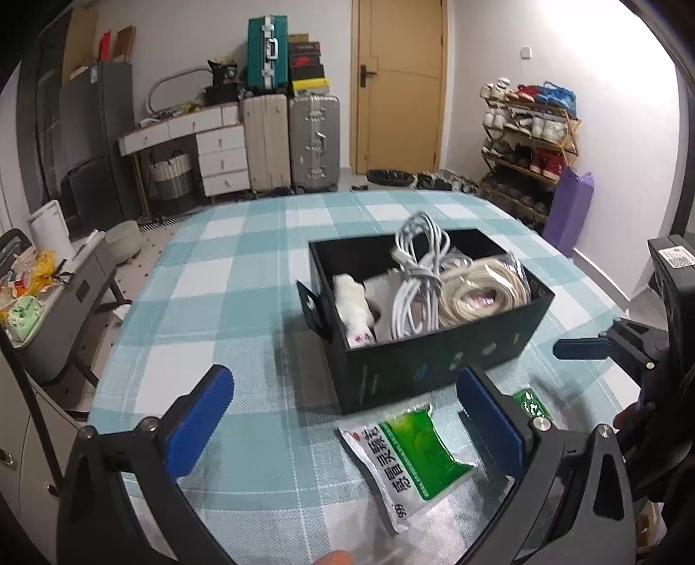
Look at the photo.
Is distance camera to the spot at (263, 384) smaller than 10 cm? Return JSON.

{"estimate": false}

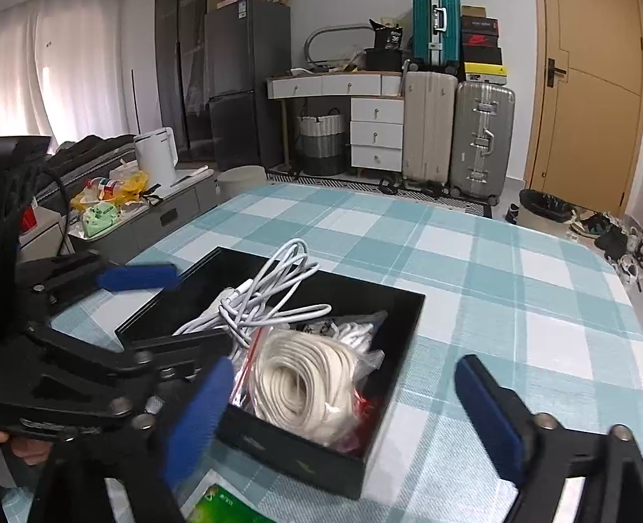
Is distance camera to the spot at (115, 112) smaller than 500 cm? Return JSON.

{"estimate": true}

